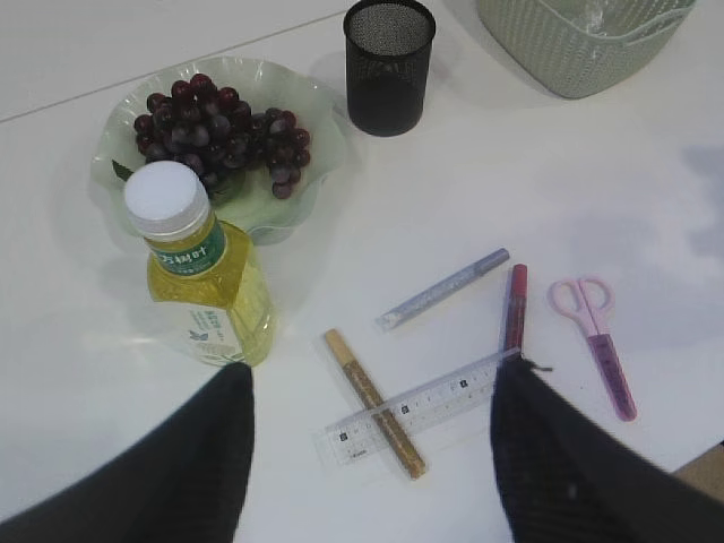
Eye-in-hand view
Prompt: Which horizontal side of the ruler seen at (453, 396) does the robot's hand occupy in the photo?
A) left B) right
Response: A

Prompt: Should the gripper move up or down in the image if it needs to get away from the gold glue stick seen at (373, 401)?
A) up B) down
Response: A

Prompt: Going from the gold glue stick seen at (373, 401) to the ruler seen at (453, 396), what are the camera-frame left/right, up/down and forward/back distances?
A) left: 2.5 in, up: 0.1 in, forward: 0.3 in B) right: 2.5 in, up: 0.1 in, forward: 0.3 in
Response: B

